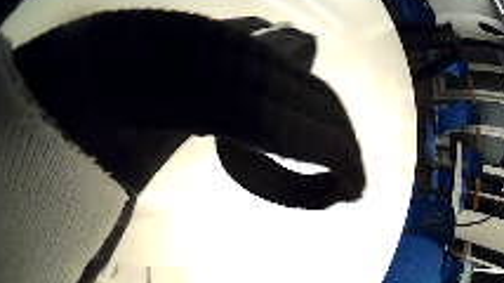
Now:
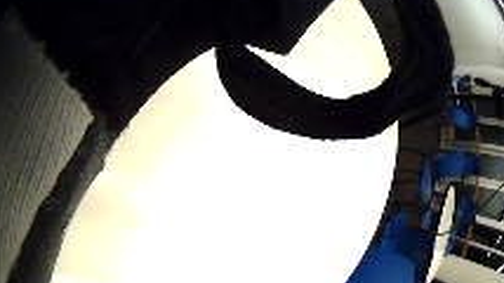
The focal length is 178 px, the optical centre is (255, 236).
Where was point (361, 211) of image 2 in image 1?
[391, 210]
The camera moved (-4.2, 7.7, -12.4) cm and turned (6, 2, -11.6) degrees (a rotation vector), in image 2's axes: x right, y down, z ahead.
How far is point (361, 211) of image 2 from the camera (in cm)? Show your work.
Match in image 1: (391, 210)
Lens distortion: too large to triangulate
Depth by eye ≈ 33.3 cm
